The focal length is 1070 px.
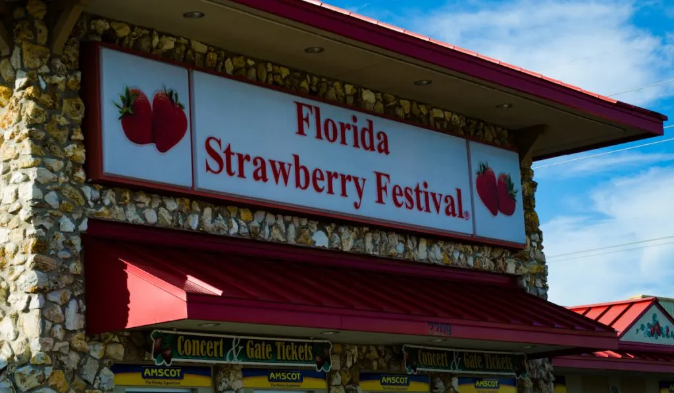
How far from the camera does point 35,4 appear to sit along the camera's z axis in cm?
1054

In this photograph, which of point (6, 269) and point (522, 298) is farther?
point (522, 298)

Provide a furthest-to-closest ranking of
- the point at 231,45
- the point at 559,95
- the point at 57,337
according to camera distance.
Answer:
1. the point at 559,95
2. the point at 231,45
3. the point at 57,337

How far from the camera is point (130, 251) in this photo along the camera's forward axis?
1060cm

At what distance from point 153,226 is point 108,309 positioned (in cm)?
125

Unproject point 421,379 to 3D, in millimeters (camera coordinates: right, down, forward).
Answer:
(1108, 2397, 13984)

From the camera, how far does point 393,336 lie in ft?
41.2

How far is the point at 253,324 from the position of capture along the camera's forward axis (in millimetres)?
10602

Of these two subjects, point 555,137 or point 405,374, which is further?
point 555,137

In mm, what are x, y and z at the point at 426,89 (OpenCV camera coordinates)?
(1212, -1439, 14406)

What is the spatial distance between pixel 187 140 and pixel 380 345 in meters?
3.79

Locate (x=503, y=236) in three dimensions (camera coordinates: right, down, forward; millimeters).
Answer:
(2429, 587, 15602)

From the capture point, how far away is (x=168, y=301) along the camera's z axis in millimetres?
9695

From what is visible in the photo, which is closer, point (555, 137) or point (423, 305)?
point (423, 305)

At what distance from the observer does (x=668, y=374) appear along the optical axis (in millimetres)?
21156

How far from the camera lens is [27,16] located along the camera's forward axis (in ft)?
34.6

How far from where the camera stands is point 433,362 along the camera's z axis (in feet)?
45.9

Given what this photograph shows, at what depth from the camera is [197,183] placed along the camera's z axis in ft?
38.0

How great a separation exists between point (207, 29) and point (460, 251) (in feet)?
17.1

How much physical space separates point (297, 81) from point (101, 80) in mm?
3046

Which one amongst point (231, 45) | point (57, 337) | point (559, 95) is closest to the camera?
point (57, 337)

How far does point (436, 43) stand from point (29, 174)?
5.29m

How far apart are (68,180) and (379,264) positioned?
463cm
